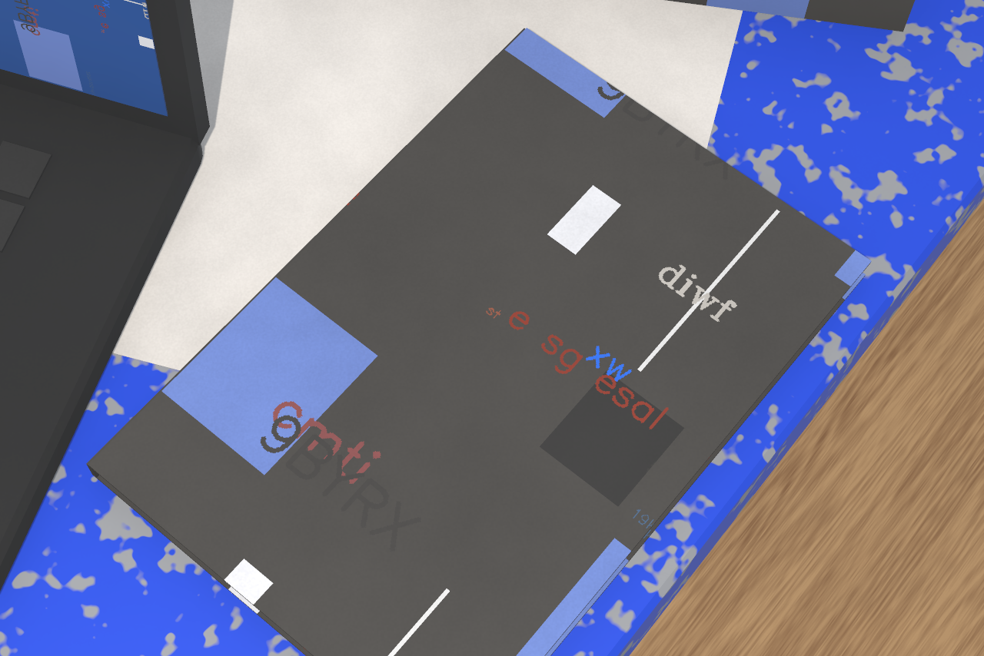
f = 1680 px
Q1. Taking depth into account, what's the distance between the surface at (186,443) and the book located at (483,374)?
1) 2.0 in 2) 3.4 in
A1. 2

Q2. Measure the straight-line distance from the surface at (792,323) to the surface at (503,539).
1) 7.6 in 2) 2.3 in 3) 4.2 in 4) 13.6 in
A2. 3

Q3. What distance is there between the surface at (256,568) and the surface at (347,303)?
1) 3.3 in 2) 5.4 in
A3. 1

